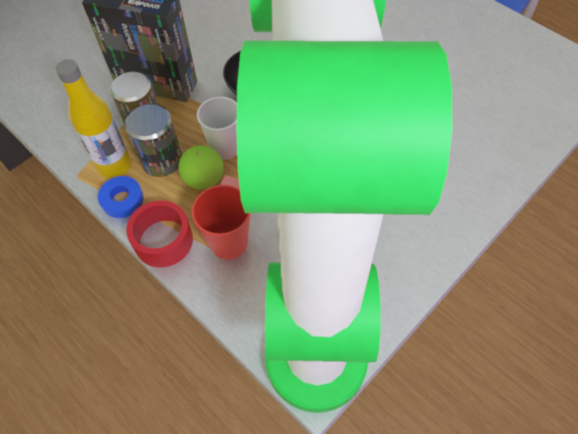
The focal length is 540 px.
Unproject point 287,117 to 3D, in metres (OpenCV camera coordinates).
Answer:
(-0.001, -0.055, 0.298)

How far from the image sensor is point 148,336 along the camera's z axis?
1.51 m

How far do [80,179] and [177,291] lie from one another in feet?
0.93

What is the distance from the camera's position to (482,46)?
3.600ft

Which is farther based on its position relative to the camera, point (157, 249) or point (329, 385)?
point (157, 249)

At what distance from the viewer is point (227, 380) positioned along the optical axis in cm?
144.8

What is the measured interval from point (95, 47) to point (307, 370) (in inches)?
31.87

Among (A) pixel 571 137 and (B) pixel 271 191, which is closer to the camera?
(B) pixel 271 191

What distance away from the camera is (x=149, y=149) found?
34.41 inches

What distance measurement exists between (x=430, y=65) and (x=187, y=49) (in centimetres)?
75.2

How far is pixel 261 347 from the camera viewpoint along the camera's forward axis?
0.79 metres

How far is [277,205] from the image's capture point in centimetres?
33.2

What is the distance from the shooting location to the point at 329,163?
1.000 ft

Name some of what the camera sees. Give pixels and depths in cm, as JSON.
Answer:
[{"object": "bottle", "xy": [94, 123], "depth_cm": 82.8}, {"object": "cup", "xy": [221, 218], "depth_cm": 86.8}]

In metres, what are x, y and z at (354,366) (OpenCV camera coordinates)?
(0.089, 0.203, 0.739)

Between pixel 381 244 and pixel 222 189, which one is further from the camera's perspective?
pixel 381 244

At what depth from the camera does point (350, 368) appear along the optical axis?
73.8cm

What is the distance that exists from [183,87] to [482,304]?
1.04 metres
